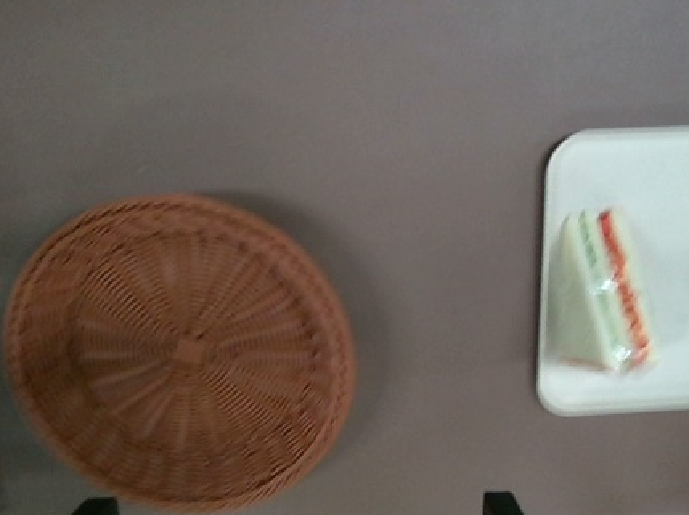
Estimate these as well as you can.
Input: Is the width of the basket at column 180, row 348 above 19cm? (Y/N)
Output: Y
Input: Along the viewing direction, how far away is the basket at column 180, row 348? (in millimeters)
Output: Estimated at 561mm.
